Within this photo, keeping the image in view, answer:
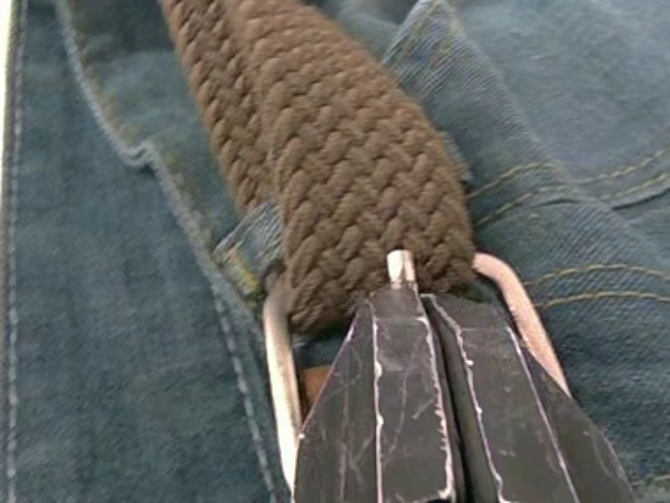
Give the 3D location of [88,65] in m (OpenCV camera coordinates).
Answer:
(-0.061, -0.046, 0.174)

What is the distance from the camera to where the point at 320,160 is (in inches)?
4.30

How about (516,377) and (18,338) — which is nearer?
(516,377)

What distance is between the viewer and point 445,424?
0.06m

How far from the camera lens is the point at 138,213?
14.6 cm

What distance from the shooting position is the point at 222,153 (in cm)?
13.0

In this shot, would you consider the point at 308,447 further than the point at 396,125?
No

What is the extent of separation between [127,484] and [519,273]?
7.1cm

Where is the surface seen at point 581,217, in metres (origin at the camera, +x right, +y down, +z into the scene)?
(0.046, -0.006, 0.128)

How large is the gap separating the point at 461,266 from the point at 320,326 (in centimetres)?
2.3

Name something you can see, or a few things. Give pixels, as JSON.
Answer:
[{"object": "buckle", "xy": [512, 312]}]

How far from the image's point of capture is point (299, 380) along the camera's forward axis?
102 millimetres

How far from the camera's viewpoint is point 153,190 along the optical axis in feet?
0.49

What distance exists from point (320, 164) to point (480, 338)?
1.68 inches

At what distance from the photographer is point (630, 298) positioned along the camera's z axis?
117 millimetres

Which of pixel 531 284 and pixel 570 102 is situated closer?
pixel 531 284

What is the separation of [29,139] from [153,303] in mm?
62

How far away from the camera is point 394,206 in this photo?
10.6 centimetres
